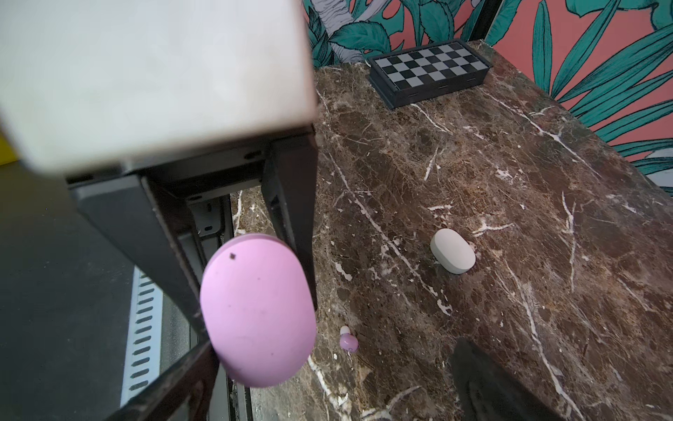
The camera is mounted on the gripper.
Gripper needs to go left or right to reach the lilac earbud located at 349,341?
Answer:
right
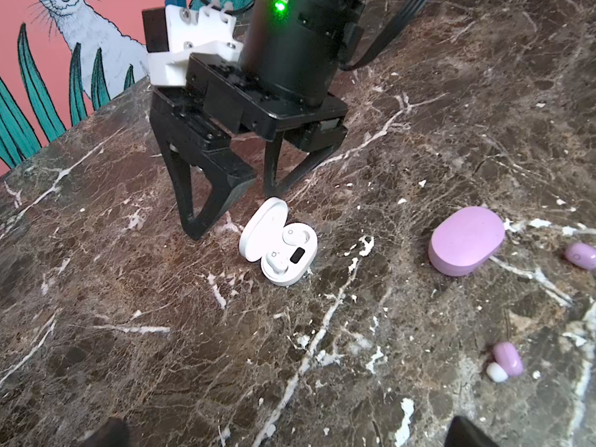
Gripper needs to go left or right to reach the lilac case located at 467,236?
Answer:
right
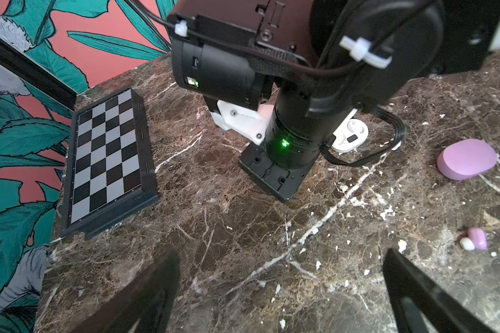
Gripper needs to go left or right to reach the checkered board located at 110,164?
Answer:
left
